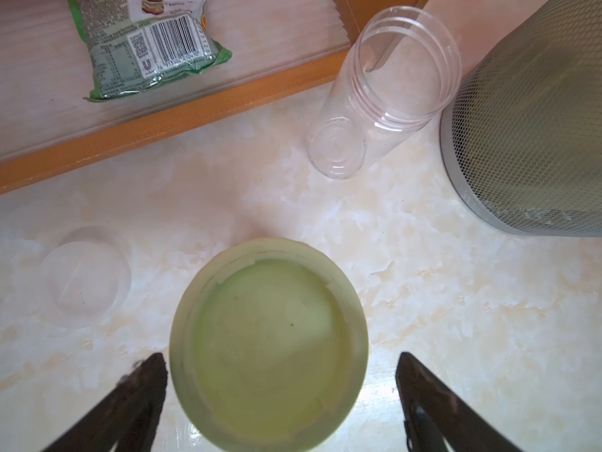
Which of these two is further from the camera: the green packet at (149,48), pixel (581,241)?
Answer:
pixel (581,241)
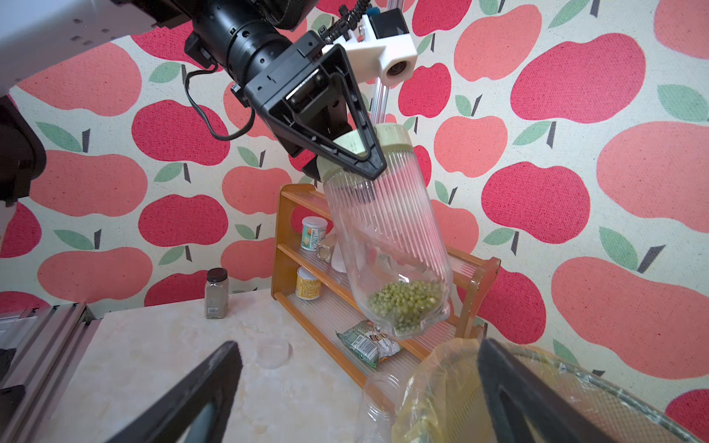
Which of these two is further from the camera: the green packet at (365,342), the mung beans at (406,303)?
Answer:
green packet
